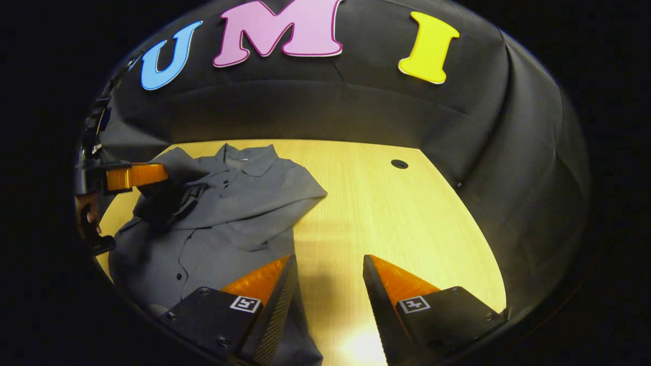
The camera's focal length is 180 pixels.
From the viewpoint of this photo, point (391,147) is 58 cm away.
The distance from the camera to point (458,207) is 34 cm.
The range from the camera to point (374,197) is 36 cm.
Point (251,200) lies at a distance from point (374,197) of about 25 cm.
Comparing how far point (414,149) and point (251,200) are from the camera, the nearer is point (251,200).
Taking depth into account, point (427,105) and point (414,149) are 21 cm apart.
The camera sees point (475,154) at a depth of 47 cm.
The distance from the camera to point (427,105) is 44 cm.
